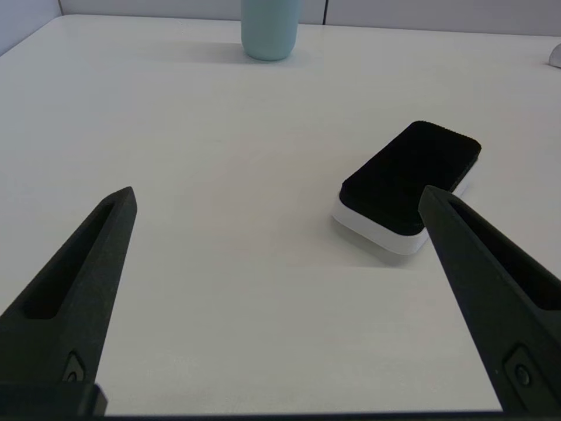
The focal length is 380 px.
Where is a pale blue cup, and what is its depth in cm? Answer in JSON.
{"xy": [270, 16], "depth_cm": 42.8}
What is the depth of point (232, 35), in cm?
54.7
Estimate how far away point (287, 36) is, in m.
0.452
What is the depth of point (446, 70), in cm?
47.1
